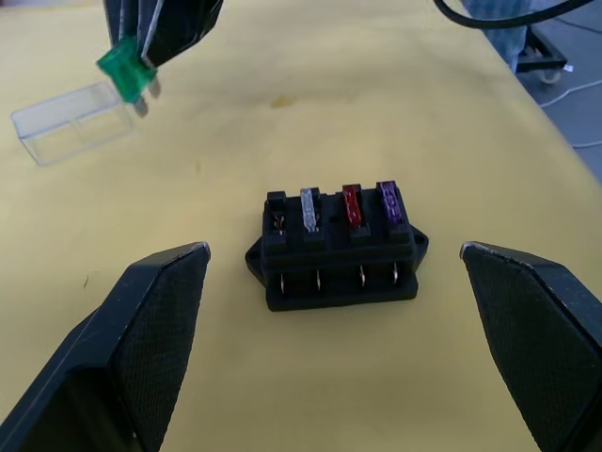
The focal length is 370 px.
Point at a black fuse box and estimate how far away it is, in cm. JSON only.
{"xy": [356, 256], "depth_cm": 14.4}
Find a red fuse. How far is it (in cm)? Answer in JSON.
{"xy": [354, 214], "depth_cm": 14.1}
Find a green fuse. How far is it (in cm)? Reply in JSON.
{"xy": [119, 63], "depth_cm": 12.2}
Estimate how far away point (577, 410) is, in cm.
6.2
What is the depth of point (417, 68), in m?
0.269
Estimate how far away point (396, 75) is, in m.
0.264
